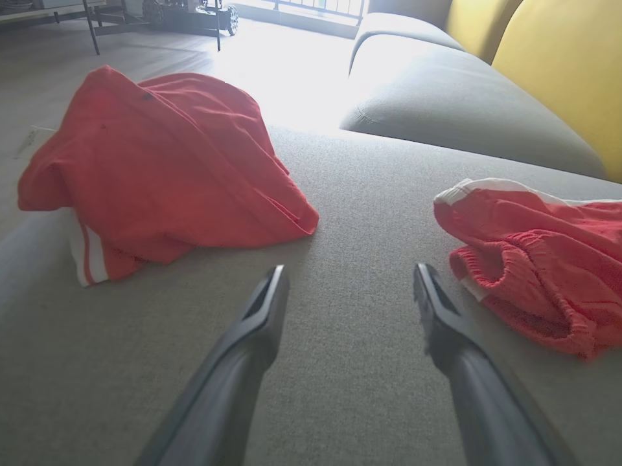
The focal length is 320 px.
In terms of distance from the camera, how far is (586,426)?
0.489ft

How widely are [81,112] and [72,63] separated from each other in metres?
1.956

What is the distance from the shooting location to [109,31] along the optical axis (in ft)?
7.129

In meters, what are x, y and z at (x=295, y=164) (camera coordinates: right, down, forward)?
(-0.015, -0.071, 0.333)

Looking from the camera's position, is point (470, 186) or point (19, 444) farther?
point (470, 186)

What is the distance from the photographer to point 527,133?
586 mm

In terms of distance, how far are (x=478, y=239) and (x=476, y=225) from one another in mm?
12

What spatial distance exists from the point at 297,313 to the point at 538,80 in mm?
1198

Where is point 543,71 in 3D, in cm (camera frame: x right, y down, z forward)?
(74.4, -52.3, 93.6)

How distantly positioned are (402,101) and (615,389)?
594 mm

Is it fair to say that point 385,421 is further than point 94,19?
No

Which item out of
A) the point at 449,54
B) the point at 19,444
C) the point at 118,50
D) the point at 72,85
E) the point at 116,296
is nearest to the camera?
the point at 19,444

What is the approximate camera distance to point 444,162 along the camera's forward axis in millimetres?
371

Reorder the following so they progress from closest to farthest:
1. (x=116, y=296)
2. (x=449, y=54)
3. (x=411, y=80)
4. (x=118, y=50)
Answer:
(x=116, y=296) < (x=411, y=80) < (x=449, y=54) < (x=118, y=50)

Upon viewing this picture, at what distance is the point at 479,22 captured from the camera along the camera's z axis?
155.9 cm

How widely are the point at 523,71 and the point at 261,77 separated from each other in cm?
134.8

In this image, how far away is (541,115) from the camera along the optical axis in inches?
27.28

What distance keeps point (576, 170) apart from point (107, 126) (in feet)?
2.481

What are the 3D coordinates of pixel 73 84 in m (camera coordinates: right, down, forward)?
(-1.026, -0.645, 1.481)

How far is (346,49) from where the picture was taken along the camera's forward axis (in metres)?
2.817

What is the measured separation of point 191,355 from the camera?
0.175 metres

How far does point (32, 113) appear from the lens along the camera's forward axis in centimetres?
123.4

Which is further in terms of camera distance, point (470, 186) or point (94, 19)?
point (94, 19)
